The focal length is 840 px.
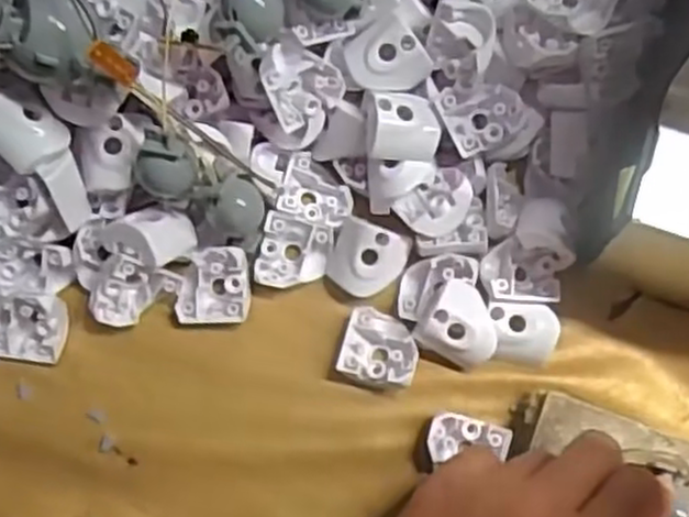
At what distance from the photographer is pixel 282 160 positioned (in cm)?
37.8

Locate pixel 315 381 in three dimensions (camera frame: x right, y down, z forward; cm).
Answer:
(-1.2, 5.2, 35.5)

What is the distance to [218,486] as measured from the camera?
341 mm

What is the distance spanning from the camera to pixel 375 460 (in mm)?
349

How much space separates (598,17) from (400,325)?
15.2cm

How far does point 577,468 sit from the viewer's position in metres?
0.277

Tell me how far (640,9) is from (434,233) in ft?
0.428

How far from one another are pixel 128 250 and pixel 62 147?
0.049 m

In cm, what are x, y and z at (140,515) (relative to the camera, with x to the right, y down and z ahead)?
(-8.3, 10.5, 34.5)

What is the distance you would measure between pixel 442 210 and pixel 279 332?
87mm

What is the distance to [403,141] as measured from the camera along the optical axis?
356mm

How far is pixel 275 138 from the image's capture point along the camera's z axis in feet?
1.234

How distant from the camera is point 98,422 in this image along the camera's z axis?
1.174ft

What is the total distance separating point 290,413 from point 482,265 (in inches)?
4.11

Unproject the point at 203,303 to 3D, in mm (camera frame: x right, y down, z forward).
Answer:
(-61, 19, 368)

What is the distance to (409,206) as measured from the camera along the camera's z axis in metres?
0.362

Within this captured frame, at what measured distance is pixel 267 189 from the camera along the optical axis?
0.372 m

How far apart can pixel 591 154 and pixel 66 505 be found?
10.57 inches
